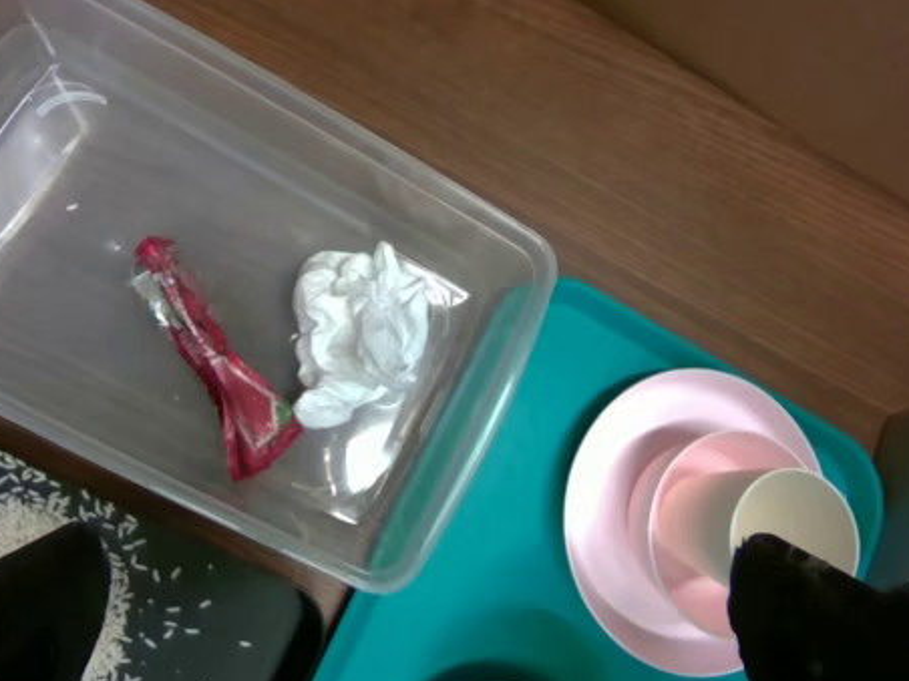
The distance from the fingertips to the red snack wrapper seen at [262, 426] is 0.277 m.
